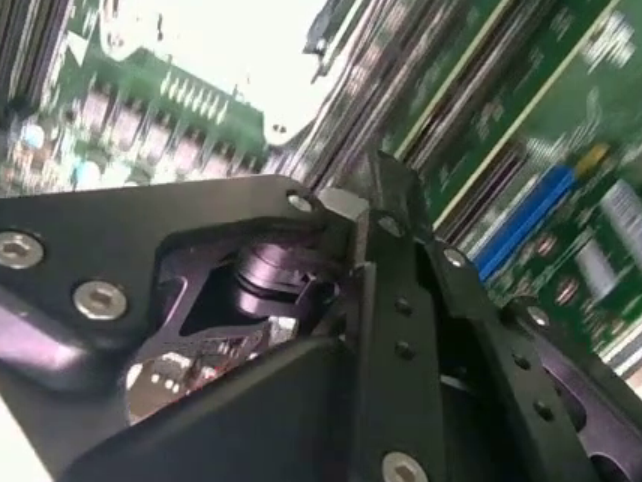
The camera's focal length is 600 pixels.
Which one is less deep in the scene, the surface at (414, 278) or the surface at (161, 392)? The surface at (414, 278).
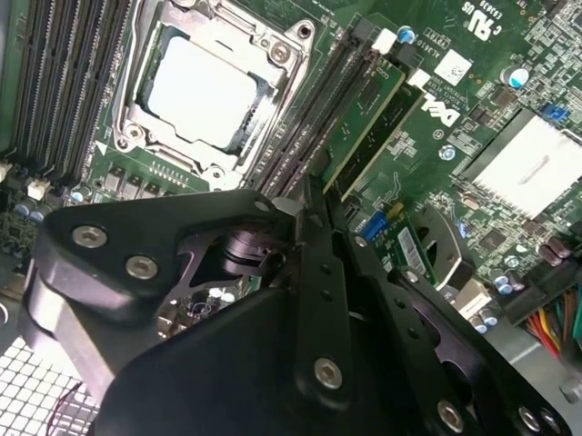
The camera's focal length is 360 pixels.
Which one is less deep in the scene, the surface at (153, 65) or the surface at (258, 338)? The surface at (258, 338).
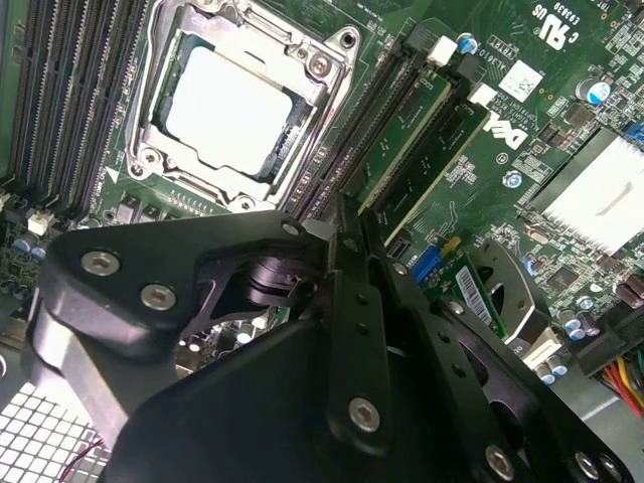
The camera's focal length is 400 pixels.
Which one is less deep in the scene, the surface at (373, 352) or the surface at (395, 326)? The surface at (373, 352).
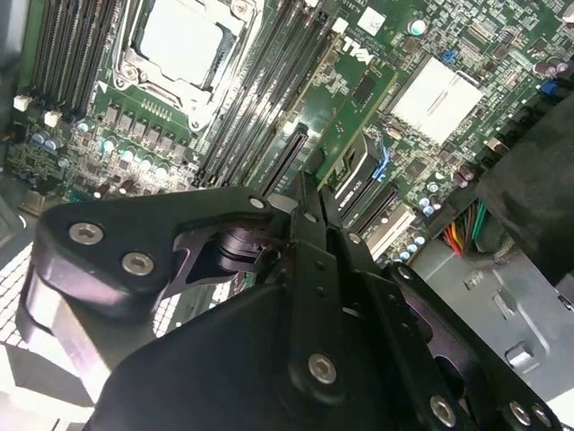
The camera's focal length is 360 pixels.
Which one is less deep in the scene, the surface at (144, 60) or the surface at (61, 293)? The surface at (61, 293).
